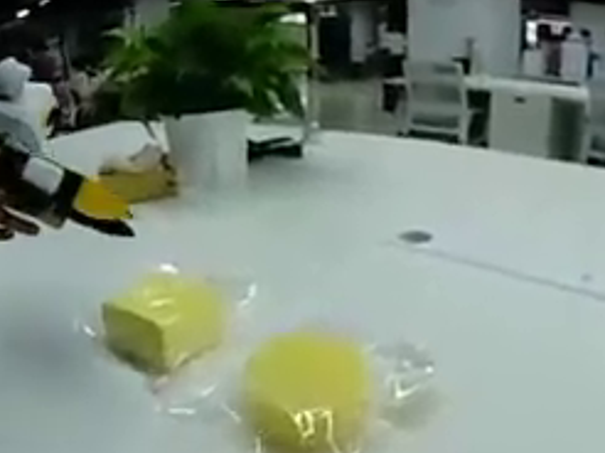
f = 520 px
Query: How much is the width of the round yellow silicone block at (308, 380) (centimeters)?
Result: 7.6 cm.
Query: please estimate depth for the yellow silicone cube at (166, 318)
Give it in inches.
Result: 14.7 in.
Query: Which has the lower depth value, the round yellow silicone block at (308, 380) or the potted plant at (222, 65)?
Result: The round yellow silicone block.
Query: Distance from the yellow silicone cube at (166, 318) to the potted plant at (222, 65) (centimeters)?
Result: 54.8 cm.
